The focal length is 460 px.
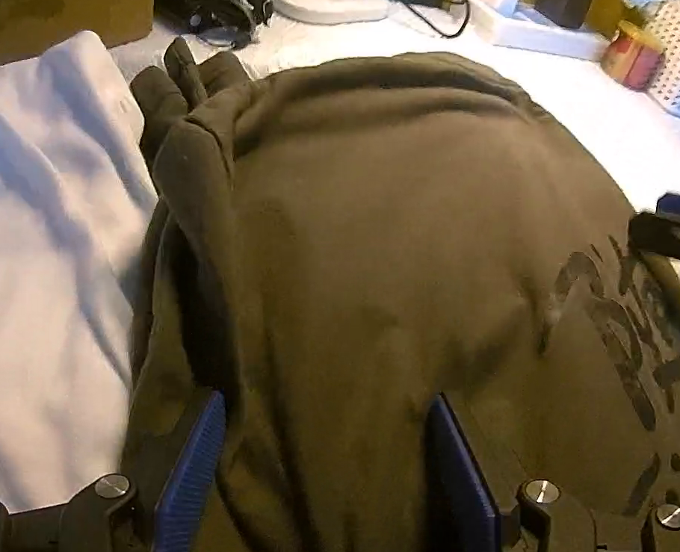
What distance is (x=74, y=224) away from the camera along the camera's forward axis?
0.437 feet

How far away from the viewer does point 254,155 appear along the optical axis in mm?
175

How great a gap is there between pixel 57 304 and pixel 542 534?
136 millimetres

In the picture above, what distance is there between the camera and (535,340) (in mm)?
142

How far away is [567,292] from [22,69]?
243mm

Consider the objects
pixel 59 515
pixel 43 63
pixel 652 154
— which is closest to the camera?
pixel 59 515

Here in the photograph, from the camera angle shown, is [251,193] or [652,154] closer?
[251,193]

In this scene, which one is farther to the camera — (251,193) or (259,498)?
(251,193)

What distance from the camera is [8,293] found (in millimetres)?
115

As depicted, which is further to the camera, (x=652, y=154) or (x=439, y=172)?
(x=652, y=154)

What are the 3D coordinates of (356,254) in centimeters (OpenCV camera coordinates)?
(0.6, -0.7, 15.1)

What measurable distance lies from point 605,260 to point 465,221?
0.214 feet

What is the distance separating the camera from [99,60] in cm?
15.7

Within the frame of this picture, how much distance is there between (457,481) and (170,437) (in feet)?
0.21

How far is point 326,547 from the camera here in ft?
0.33

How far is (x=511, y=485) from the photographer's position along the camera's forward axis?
0.08 m

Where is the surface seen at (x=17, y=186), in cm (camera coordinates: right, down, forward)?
(-11.7, -3.3, 13.5)

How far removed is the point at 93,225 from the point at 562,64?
15.93 inches

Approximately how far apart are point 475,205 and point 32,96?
186 millimetres

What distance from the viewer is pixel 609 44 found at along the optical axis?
384 mm

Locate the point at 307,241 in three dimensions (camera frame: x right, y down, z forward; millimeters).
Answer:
(-11, -11, 152)

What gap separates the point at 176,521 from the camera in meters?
0.07

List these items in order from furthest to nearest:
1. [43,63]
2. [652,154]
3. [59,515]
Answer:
[652,154]
[43,63]
[59,515]
